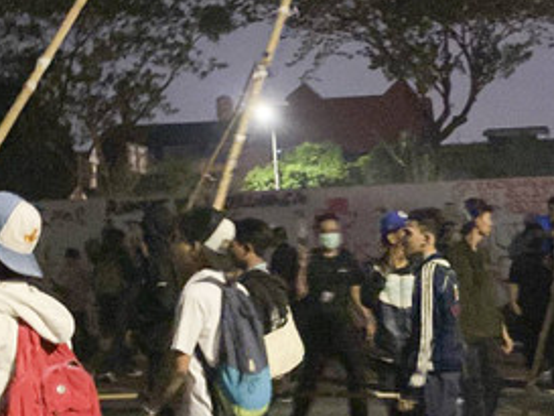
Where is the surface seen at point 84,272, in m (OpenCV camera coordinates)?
(-2.72, 0.93, 19.20)

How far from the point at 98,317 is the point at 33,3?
770 inches

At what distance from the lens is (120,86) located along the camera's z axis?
37397 mm

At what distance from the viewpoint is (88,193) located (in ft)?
138

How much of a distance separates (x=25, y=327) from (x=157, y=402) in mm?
2567

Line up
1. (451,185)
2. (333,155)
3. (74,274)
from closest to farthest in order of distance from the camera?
1. (74,274)
2. (451,185)
3. (333,155)

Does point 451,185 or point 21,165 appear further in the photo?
point 21,165

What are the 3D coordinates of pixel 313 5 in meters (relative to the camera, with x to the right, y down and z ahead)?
(1.08, -5.92, 39.03)

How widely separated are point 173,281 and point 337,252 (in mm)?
1379

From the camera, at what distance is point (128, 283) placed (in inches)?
605

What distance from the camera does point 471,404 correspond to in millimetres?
9578

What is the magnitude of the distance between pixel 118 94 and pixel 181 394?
105 feet

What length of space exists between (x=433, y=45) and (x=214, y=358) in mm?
33568

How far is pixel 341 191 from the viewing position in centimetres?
2454

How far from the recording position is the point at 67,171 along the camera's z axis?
41.1 metres

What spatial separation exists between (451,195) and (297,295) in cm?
1310

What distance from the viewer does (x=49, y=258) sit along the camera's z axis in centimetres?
2556

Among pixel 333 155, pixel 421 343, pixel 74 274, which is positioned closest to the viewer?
pixel 421 343

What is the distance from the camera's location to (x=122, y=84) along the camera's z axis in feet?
123

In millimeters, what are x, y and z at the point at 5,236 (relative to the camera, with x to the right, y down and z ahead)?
(-755, 81, 3804)

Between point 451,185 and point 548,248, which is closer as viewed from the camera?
point 548,248

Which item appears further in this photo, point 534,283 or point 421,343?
point 534,283

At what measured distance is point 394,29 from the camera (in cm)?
3871
